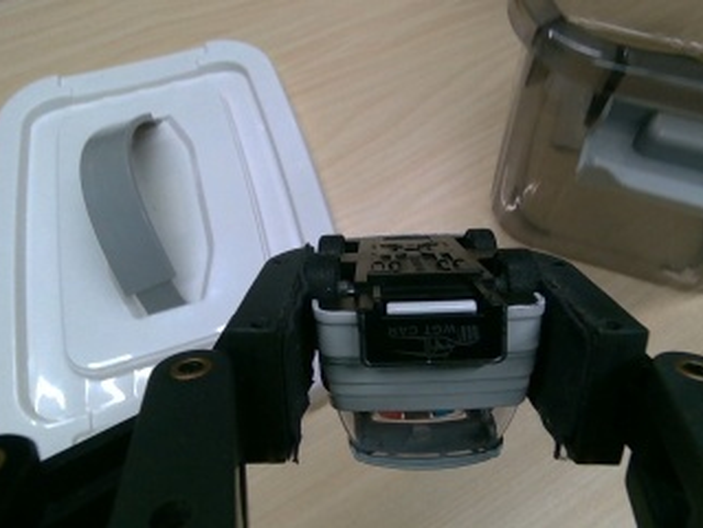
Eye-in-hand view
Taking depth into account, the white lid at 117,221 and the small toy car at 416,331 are 18.1 cm apart.
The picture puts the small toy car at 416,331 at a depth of 7.9 cm.
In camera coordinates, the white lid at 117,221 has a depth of 21.6 cm.
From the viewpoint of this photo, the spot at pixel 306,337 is 8.9 cm away.
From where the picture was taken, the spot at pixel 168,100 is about 30.0 cm away.
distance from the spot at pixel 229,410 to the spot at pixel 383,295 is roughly 3.2 cm
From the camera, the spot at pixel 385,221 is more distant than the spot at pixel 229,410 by 19.7 cm.
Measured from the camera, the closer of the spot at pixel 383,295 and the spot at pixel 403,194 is the spot at pixel 383,295.
